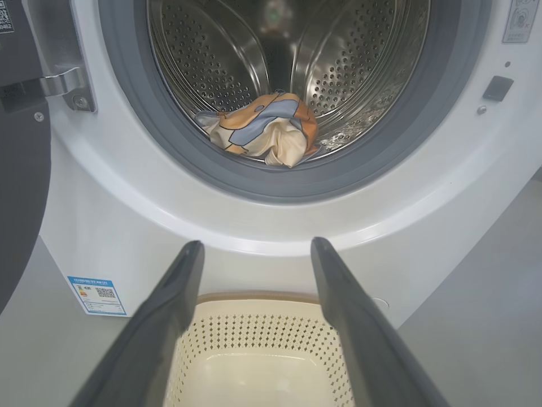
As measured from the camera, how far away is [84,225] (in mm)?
316

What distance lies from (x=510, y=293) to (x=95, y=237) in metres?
0.837

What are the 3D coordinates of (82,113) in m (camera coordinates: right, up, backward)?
(-0.173, 0.082, -0.241)

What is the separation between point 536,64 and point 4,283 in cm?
48.9

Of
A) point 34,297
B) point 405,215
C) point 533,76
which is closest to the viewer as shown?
point 533,76

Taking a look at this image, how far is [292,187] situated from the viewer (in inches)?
12.58

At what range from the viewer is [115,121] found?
0.251m

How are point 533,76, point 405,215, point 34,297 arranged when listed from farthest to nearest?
point 34,297 > point 405,215 > point 533,76

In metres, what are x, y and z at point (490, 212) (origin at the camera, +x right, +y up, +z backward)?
(0.262, -0.011, -0.324)

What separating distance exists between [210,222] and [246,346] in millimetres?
247

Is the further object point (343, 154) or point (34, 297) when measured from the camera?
point (34, 297)

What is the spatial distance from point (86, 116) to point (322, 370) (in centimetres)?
48.8

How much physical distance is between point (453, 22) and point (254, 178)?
237 millimetres

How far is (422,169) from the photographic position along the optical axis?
0.992ft

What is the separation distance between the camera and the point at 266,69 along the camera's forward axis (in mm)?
505

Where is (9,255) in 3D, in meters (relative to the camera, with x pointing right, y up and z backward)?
(-0.208, -0.042, -0.207)

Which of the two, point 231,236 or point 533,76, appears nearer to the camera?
point 533,76

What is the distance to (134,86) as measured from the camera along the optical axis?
23.2 centimetres

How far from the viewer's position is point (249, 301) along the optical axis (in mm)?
402

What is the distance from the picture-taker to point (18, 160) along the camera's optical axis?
0.189 metres

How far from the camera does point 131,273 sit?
376 mm

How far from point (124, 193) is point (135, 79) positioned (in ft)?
0.403
